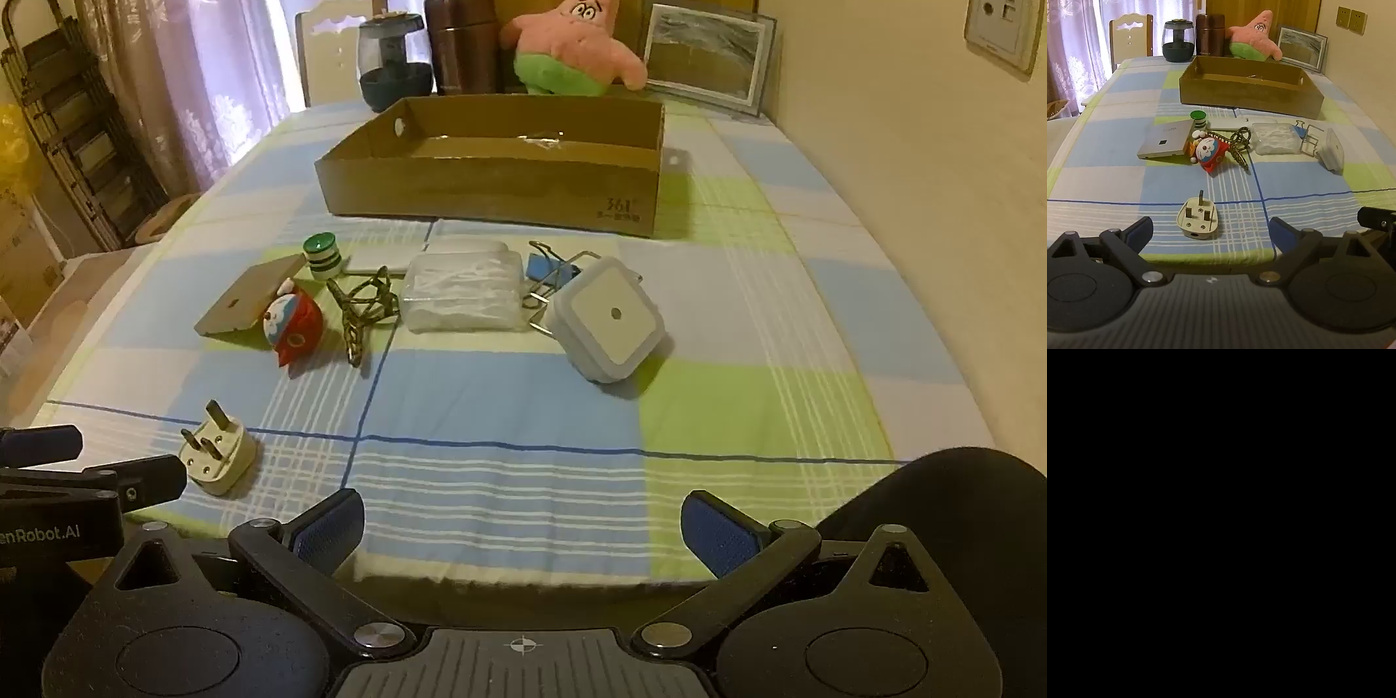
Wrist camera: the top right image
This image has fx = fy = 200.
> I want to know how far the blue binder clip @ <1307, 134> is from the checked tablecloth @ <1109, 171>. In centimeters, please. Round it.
37cm.
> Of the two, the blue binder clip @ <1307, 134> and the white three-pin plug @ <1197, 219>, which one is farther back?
The blue binder clip.
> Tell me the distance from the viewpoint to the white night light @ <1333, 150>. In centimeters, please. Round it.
29cm.
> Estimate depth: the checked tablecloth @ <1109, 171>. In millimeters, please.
299mm.
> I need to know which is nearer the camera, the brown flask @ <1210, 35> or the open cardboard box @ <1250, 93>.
The open cardboard box.
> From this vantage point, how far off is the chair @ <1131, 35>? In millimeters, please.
1078mm.
